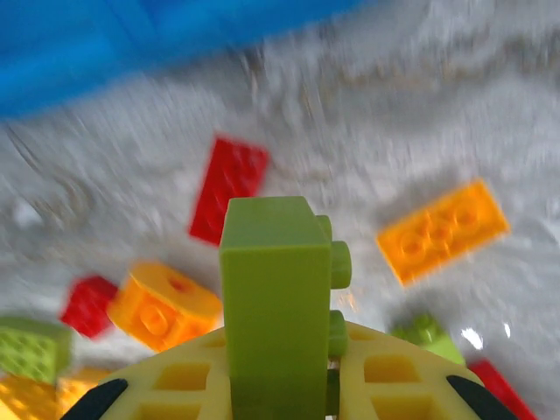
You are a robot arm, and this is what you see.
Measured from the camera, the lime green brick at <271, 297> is 0.061 meters away.
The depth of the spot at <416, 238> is 0.187 meters.
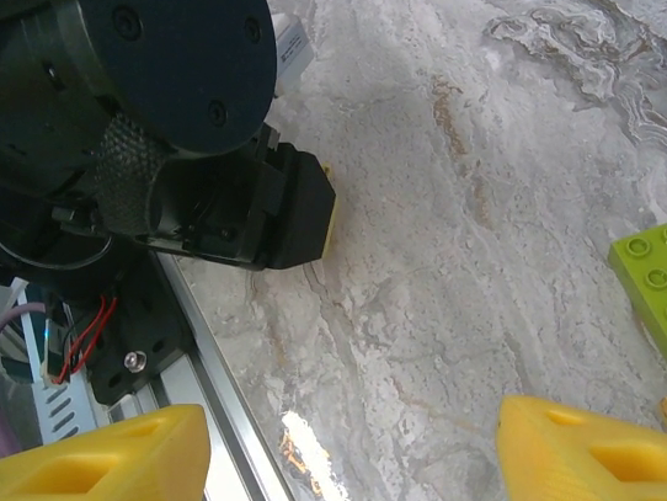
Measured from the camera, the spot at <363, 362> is 0.256 meters away.
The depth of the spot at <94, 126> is 0.103 meters.
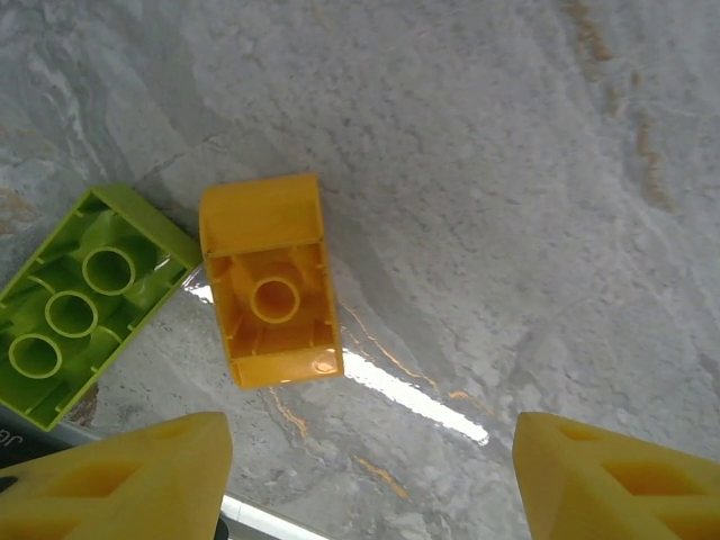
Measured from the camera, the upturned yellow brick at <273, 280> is 0.119 meters away.
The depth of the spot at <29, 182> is 0.126 meters.
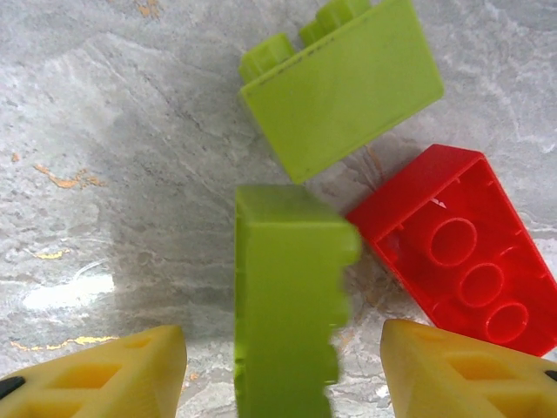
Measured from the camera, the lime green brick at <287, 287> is 0.064 meters away.
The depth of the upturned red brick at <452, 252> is 0.082 meters.
